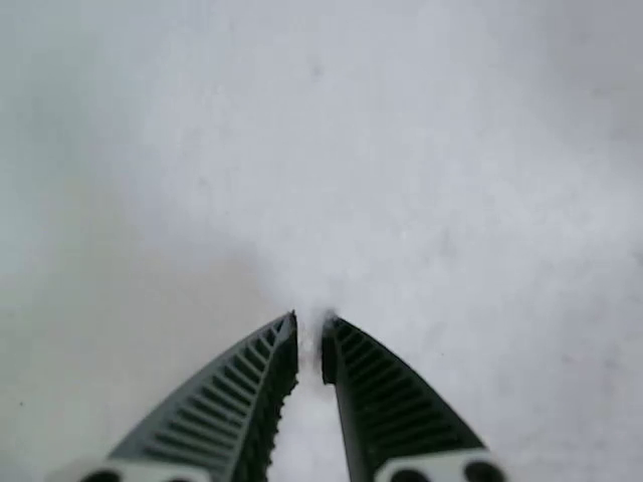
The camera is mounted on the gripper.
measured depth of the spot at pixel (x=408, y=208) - 16.5cm.
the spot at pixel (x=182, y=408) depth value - 9.3cm.
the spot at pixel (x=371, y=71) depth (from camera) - 17.5cm.
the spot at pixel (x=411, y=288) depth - 16.0cm.
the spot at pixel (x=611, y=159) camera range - 16.6cm.
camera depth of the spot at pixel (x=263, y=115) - 17.3cm.
